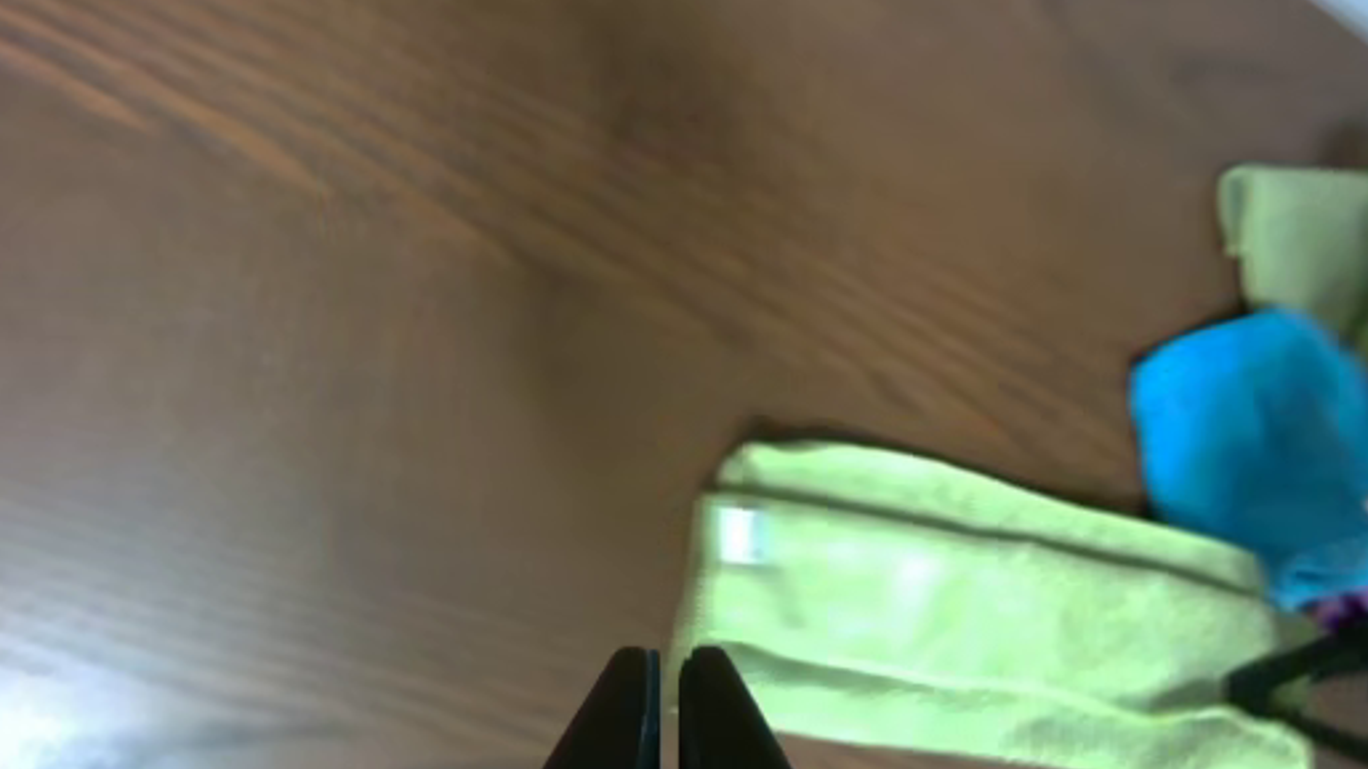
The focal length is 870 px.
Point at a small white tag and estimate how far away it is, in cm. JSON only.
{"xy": [738, 517], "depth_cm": 37.3}
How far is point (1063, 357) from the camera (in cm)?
44.9
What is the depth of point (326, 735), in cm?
30.8
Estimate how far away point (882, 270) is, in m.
0.41
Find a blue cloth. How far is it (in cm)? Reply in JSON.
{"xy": [1276, 432], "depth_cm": 47.0}
